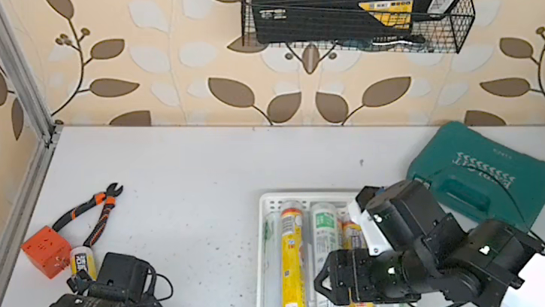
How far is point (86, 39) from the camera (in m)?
1.09
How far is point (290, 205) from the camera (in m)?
1.01
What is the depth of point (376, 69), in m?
1.14
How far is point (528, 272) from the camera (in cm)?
50.7
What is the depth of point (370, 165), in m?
1.17
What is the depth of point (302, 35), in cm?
88.1
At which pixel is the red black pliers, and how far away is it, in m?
(107, 199), 1.095 m
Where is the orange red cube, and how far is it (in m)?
(46, 250), 0.969 m
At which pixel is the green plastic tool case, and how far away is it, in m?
(473, 171), 1.089 m
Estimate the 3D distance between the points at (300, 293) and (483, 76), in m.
0.62
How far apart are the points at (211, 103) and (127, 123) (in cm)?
20.5
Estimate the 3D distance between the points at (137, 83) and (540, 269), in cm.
90.4
